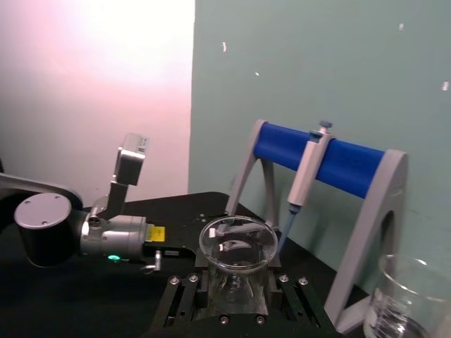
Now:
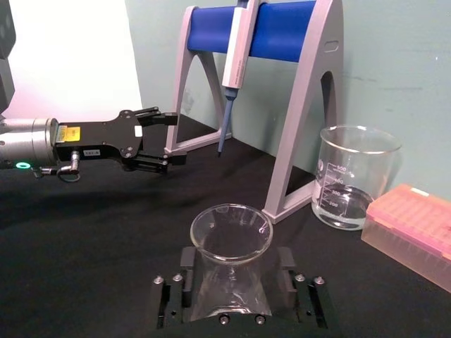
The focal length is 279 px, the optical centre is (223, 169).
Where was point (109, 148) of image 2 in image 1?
[187, 251]
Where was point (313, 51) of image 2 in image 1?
[380, 194]
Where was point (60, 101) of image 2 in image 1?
hidden
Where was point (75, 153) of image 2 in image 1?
[158, 252]
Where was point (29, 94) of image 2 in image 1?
[96, 159]
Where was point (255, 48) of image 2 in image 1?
[321, 174]
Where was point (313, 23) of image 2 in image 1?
[381, 171]
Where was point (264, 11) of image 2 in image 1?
[333, 145]
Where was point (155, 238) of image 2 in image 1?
out of view
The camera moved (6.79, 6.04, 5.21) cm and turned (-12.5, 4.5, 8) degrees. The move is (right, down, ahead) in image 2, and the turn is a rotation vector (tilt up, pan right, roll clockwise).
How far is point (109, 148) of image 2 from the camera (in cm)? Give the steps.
Same point in image 1: (187, 251)
Lens distortion: small
Corrected for the turn = (187, 251) rotated by (12.5, -4.5, -8) degrees = (174, 194)
Shift in x = 174 − 109 = 65 px
Pixels from centre = 174 − 223 = -49 px
Depth = (focal length × move right − pixels from centre × move ahead) ÷ shift = (279 × 6.79 − (-49) × 5.21) ÷ 65 = (1894.41 − (-255.29)) ÷ 65 = 2149.7 ÷ 65 = 33.1 cm
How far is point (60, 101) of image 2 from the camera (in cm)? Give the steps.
Same point in image 1: hidden, so can't triangulate
Depth ≈ 90.8 cm
